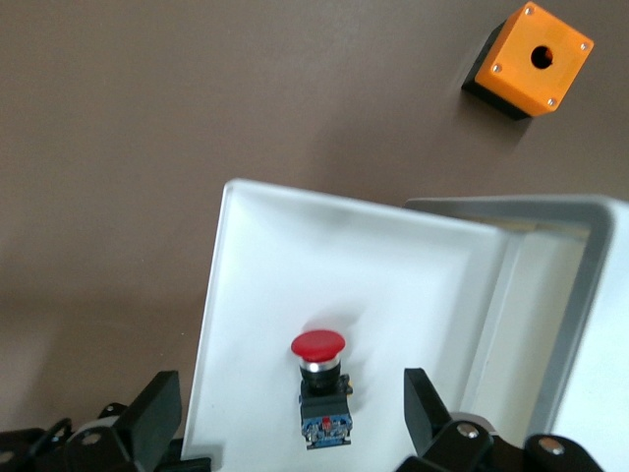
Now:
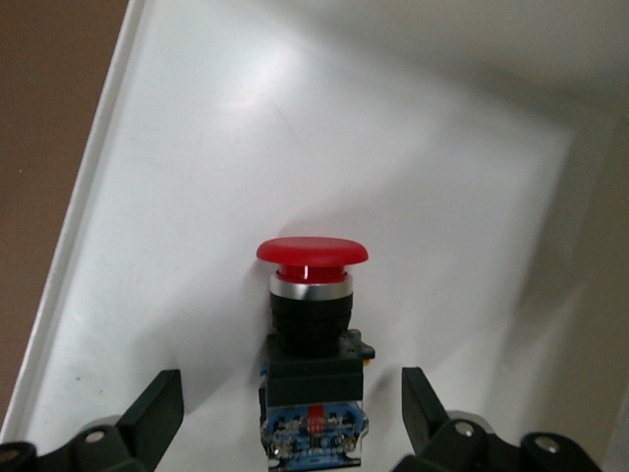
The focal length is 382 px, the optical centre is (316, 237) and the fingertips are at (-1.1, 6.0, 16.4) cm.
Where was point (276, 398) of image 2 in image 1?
[307, 415]
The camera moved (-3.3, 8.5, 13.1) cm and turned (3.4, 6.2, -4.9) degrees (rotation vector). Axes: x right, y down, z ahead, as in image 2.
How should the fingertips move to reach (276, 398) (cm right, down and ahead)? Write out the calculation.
Match in image 1: (307, 415)
Lens distortion: small
Corrected for the turn = (307, 415) rotated by (-3.4, -6.2, 4.9) degrees = (248, 442)
Shift in y = 442 - 398 = 44 px
Pixels from centre = 442 - 237 = 205 px
Depth = (focal length × move down - pixels from centre × move ahead) / shift = (382 × 8.5 - 205 × 13.1) / 44 = (3247 - 2685.5) / 44 = 561.5 / 44 = 12.8 cm
Right of the camera = (x - centre x) × depth / focal length = (276 - 316) × 12.8 / 382 = -1.3 cm
Down from the camera = (y - centre y) × depth / focal length = (398 - 237) × 12.8 / 382 = 5.4 cm
Offset = (right, down, depth) - fingertips = (-1.3, 5.4, 12.8) - (-1.1, 6.0, 16.4) = (-0.2, -0.6, -3.6) cm
Between the fingers? maybe
